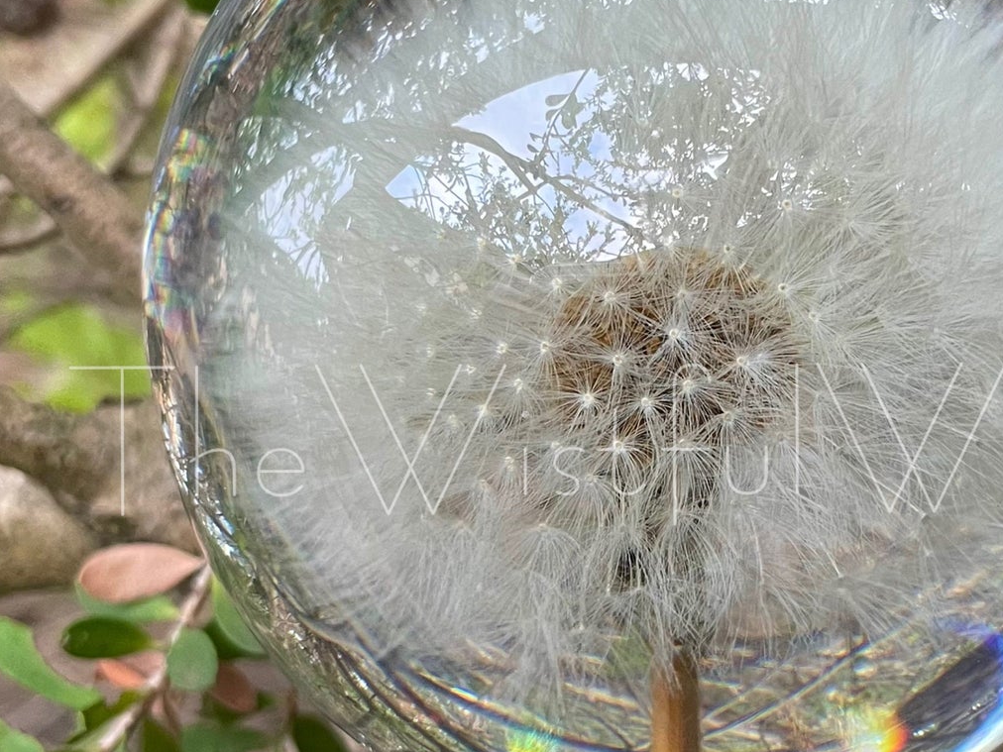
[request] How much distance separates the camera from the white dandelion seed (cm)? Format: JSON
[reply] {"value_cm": 17.0}
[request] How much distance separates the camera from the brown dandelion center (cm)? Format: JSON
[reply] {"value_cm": 16.9}
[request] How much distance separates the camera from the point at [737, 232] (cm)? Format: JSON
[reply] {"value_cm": 16.9}
